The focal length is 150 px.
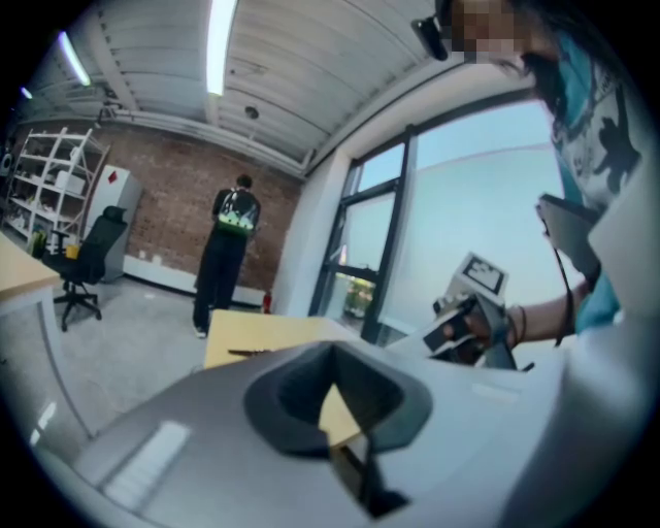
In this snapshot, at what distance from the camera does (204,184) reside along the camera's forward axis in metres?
2.002

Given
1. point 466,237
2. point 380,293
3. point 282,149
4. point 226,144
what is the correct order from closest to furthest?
point 466,237
point 380,293
point 226,144
point 282,149

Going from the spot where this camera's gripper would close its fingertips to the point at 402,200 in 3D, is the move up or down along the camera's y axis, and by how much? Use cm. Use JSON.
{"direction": "up", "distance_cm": 57.8}

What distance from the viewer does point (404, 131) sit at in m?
1.221

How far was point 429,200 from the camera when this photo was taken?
1.051 m

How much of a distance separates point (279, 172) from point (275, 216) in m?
0.855

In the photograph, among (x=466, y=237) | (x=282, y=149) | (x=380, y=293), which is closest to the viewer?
(x=466, y=237)

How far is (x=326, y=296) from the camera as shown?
6.492ft

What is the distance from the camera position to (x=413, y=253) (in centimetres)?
109.7

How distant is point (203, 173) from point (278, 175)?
4.415ft

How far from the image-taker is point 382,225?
1455 mm

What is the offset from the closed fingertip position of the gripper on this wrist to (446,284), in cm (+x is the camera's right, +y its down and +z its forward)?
(71.6, 7.1, 74.7)

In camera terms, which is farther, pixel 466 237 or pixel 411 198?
pixel 411 198

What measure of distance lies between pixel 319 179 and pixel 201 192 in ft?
6.522

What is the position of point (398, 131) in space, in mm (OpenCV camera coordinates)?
(735, -1480, 1332)

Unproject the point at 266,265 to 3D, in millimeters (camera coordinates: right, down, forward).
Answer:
(-1189, 17, 2688)

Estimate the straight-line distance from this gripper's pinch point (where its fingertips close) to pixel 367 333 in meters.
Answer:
1.157

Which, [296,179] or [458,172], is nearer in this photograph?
[458,172]

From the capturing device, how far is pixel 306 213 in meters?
2.162

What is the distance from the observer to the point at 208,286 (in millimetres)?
1269

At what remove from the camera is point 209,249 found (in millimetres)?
1255

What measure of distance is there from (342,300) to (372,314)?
0.660m

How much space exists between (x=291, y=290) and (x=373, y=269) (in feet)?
3.398

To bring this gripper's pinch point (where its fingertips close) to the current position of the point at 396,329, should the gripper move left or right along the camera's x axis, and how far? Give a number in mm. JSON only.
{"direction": "right", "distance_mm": 452}

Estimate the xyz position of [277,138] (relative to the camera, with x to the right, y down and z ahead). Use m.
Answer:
(-0.942, -2.192, 2.182)

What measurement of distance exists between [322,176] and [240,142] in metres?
1.519

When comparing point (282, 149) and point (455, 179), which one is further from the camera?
point (282, 149)
